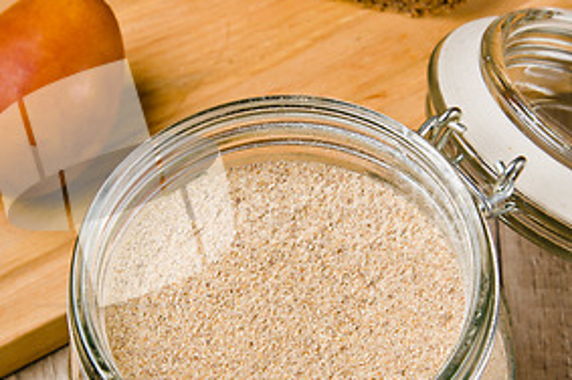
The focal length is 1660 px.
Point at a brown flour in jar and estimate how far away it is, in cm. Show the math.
Position in the image: (288, 306)
Endpoints: (110, 342), (457, 273)
Size in the image = sqrt((457 - 110)^2 + (342 - 273)^2) = 354 px
True size: about 8.3 cm
Distance from the camera = focal length * true size / size in the image = 1660 * 8.3 / 354 = 38.9 cm
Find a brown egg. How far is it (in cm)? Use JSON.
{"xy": [33, 67], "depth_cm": 51.5}
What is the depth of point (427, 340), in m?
0.382
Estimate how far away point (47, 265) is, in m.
0.528
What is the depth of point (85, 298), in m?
0.382
